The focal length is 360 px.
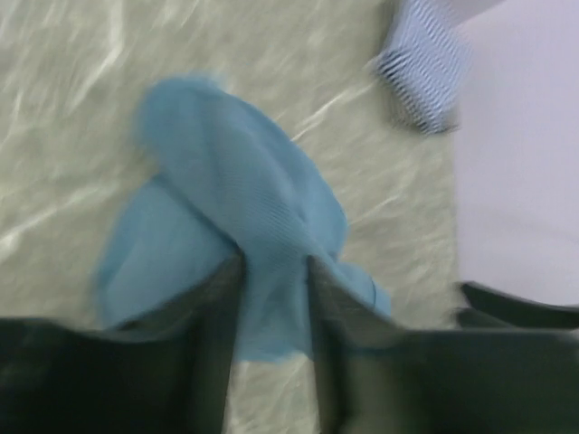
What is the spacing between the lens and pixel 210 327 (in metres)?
0.081

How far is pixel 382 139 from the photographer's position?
0.593 meters

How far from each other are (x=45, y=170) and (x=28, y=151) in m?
0.019

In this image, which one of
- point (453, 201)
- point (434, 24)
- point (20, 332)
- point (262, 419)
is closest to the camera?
point (20, 332)

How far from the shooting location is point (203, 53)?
399 millimetres

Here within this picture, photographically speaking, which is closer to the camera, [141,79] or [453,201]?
[141,79]

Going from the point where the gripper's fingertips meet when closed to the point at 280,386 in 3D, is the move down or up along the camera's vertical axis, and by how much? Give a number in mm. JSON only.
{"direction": "down", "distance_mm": 188}

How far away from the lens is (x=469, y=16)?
71.6cm

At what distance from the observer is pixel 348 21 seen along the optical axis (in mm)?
561

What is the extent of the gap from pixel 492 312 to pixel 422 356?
0.342m

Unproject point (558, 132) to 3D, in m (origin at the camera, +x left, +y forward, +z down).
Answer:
(-0.461, 0.597, -0.148)

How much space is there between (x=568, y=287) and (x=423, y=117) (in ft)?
1.211

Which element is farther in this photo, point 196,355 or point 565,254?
point 565,254

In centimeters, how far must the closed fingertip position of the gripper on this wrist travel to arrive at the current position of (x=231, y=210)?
3.2

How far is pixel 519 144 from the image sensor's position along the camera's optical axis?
2.109 feet

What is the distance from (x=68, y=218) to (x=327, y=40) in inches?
16.81

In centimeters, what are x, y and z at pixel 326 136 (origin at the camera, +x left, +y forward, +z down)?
(-5.5, 51.2, -12.0)

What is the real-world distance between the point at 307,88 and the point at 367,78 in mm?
143

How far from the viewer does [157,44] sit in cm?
36.7

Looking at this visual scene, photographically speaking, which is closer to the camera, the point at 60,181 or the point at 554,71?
the point at 60,181

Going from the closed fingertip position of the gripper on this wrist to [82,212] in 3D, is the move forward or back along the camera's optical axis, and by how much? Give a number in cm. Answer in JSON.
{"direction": "forward", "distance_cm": 16.6}

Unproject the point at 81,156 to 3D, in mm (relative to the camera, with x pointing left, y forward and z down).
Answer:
(186, 317, -56)

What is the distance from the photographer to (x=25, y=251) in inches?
11.33

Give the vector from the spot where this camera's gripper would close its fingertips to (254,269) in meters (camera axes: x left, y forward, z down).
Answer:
(0.008, 0.003, 0.004)

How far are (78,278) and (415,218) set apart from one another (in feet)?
1.746

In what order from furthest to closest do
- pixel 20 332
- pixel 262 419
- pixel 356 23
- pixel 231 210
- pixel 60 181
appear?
pixel 356 23 > pixel 262 419 > pixel 60 181 > pixel 231 210 > pixel 20 332

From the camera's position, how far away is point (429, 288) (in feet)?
2.131
